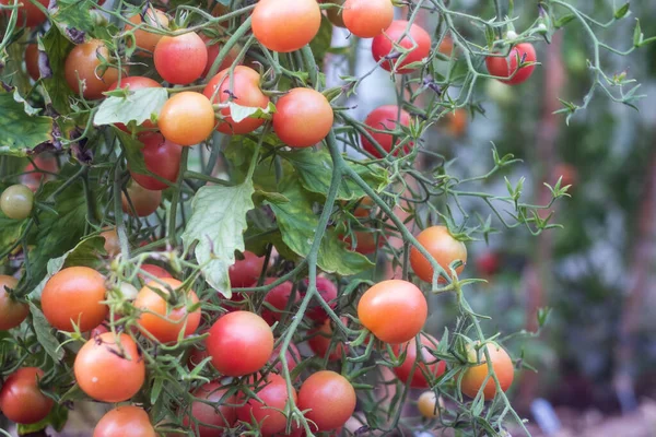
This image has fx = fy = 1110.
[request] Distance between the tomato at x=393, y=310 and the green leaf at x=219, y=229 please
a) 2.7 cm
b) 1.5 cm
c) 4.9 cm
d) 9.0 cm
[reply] d
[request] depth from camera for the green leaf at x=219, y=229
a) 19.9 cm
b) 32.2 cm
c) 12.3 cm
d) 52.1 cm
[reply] d
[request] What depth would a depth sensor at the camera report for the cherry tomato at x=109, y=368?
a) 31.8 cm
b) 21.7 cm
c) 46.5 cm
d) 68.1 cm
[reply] c
